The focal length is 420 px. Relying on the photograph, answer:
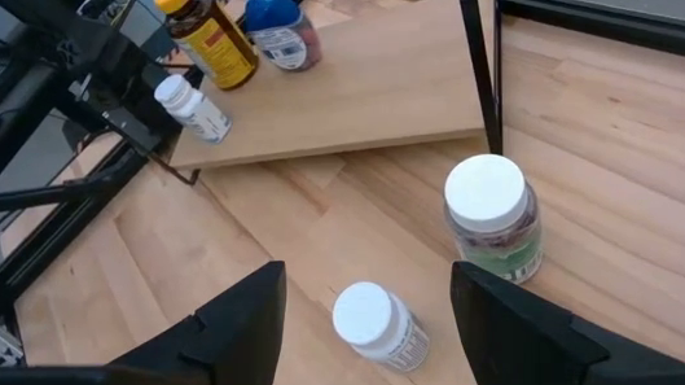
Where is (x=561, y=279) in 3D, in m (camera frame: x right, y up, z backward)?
(0.173, -0.069, -0.333)

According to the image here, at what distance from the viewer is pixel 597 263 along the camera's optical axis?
12.89 inches

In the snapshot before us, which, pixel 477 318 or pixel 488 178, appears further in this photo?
pixel 488 178

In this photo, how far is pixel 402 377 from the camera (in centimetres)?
34.3

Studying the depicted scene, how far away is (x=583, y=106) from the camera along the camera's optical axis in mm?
399

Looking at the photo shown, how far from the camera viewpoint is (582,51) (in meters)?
0.43

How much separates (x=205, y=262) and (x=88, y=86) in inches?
11.32

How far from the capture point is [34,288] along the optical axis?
618mm

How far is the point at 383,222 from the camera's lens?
1.393 ft

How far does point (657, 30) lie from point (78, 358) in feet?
2.35

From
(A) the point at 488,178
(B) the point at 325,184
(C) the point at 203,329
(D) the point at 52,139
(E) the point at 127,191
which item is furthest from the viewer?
(D) the point at 52,139

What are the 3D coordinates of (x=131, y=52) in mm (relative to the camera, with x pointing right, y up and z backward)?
(-293, 194, -581)

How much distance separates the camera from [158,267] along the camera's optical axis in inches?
20.75

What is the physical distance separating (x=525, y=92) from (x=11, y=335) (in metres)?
0.73

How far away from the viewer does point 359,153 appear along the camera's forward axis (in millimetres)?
483

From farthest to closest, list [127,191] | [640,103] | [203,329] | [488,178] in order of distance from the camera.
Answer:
1. [127,191]
2. [640,103]
3. [488,178]
4. [203,329]

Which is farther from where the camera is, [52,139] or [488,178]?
[52,139]

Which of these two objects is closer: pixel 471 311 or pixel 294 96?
pixel 471 311

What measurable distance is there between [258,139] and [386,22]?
0.20 metres

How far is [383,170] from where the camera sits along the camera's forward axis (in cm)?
45.7

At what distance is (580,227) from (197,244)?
41.4cm

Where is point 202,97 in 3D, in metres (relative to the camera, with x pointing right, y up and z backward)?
(-0.163, 0.110, -0.490)

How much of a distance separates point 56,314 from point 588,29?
739 mm
